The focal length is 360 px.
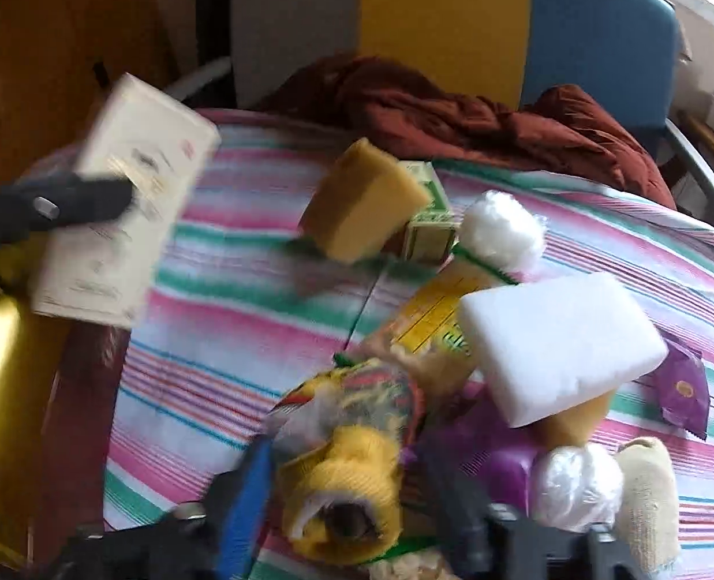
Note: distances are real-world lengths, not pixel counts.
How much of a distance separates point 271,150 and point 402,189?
7.91 inches

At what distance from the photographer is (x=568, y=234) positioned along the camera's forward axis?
247 millimetres

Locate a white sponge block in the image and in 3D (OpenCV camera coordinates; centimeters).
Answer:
(560,343), at (8.1, 1.8, 12.4)

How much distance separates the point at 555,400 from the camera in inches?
4.29

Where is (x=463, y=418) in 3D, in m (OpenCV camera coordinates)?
(0.043, 0.050, 0.130)

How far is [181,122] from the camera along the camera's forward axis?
125 millimetres

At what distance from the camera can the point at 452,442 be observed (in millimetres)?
123

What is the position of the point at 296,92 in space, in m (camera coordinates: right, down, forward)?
(-0.064, -0.226, 0.352)

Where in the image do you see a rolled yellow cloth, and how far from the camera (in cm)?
(346,482), 8.8 cm

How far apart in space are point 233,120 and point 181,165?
31.6cm

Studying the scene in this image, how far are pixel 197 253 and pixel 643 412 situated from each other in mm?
320

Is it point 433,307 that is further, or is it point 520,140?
point 520,140

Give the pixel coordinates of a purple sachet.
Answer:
(682,389)

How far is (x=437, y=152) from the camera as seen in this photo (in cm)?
25.4

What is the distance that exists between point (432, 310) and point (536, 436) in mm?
82

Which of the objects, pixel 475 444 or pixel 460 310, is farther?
pixel 460 310

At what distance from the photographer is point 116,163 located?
0.358 ft

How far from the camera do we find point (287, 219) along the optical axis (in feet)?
0.839

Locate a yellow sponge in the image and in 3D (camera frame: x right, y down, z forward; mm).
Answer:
(365, 205), at (4, -45, 185)

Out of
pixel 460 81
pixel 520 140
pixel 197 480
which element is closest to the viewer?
pixel 197 480

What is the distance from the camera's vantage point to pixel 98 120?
10.0 cm
